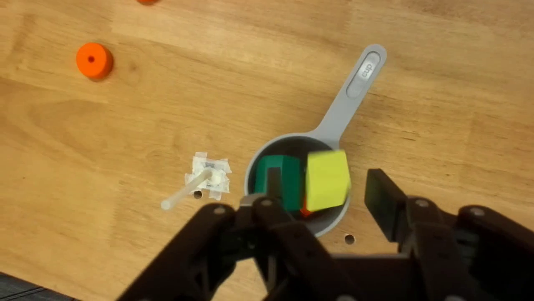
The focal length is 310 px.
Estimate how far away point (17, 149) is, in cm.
34.8
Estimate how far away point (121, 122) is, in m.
0.329
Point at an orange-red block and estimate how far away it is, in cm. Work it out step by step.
Position in the image: (95, 61)
Edges: (83, 75), (105, 47)
Span in the image = sqrt((105 - 83)**2 + (75 - 47)**2) = 36 px
Real span ~ 3.8 cm
Depth = focal length * real span / span in the image = 310 * 3.8 / 36 = 32.7 cm
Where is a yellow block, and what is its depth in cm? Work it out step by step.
Position in the image: (328, 180)
Edges: (305, 182), (350, 179)
Span in the image = sqrt((350 - 305)**2 + (182 - 179)**2) = 45 px
Real span ~ 2.9 cm
Depth = focal length * real span / span in the image = 310 * 2.9 / 45 = 20.0 cm
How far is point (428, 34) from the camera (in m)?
0.284
